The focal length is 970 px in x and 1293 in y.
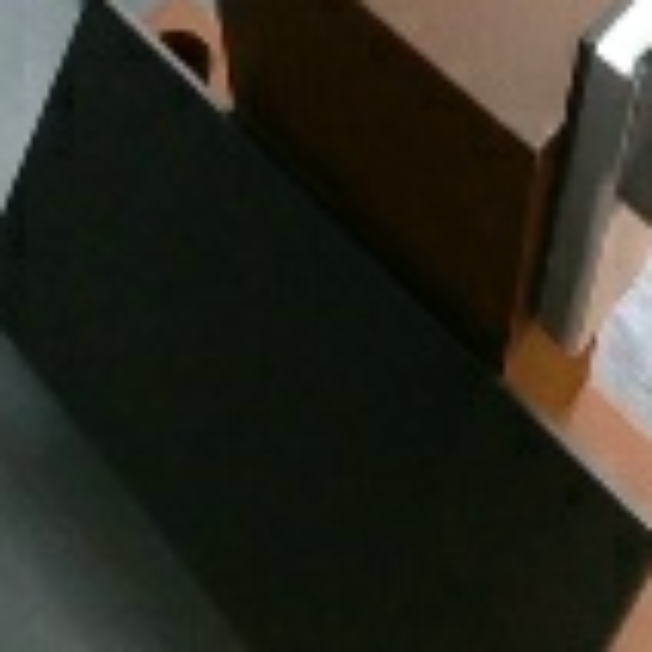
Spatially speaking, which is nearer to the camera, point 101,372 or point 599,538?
point 599,538

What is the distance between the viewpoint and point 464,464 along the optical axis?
134 mm

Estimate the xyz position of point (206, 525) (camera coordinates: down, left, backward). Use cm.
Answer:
(2.4, 1.9, -15.5)

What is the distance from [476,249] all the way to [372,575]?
0.039 metres

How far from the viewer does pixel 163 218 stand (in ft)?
0.531

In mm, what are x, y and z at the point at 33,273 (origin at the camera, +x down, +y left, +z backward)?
(-7, 53, -176)

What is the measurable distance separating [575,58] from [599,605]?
0.173 feet

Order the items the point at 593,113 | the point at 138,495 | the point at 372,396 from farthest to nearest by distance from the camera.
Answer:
the point at 138,495 → the point at 372,396 → the point at 593,113

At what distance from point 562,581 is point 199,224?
0.071m

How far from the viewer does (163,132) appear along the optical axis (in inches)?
6.41

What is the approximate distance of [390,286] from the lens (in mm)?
141

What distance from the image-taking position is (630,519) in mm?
123

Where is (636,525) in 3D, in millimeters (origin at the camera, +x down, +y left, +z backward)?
(19, -40, -122)

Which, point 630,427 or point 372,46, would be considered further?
point 630,427

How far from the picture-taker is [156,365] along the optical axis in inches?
6.35

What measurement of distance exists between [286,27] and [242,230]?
2.6 cm

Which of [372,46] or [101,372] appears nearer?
[372,46]

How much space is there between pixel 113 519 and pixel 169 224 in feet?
0.122

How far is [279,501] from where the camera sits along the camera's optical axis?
0.148 meters

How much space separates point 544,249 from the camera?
0.418 feet

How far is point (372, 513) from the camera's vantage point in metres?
0.141

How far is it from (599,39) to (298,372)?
2.42 inches

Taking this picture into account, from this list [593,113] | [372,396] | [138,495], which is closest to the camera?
[593,113]
